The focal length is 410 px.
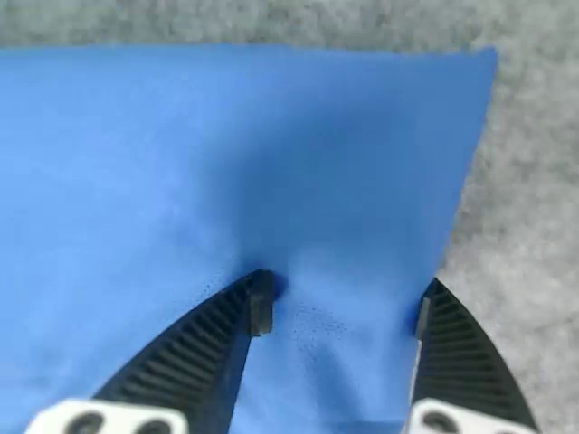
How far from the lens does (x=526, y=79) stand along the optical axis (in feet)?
0.339

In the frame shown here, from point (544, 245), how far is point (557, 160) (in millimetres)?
28

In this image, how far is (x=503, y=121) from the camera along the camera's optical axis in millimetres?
109

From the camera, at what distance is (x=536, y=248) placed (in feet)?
0.419

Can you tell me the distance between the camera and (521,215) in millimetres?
122

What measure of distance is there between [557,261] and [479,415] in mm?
77

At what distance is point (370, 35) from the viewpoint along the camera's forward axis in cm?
9.8

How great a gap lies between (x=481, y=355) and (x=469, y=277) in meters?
0.048

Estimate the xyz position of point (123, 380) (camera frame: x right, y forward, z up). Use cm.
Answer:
(-3.6, 8.4, -3.3)

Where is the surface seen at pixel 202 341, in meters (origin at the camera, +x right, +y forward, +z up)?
(-0.023, 0.097, -0.029)

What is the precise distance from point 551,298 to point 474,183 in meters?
0.055

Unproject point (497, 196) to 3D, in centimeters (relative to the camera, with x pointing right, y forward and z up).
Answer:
(5.8, 11.9, 0.6)

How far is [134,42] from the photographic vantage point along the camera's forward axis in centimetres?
10.0

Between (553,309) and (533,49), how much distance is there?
0.291 feet

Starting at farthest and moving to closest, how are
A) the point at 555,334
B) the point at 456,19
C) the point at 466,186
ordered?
1. the point at 555,334
2. the point at 466,186
3. the point at 456,19

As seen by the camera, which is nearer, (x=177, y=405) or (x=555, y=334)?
(x=177, y=405)

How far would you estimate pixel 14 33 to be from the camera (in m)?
0.099

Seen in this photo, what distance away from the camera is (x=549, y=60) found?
0.331 feet

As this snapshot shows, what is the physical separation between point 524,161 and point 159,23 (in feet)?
0.335

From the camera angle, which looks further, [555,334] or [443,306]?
[555,334]

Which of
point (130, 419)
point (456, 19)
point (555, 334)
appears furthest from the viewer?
point (555, 334)

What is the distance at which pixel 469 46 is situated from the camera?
100mm
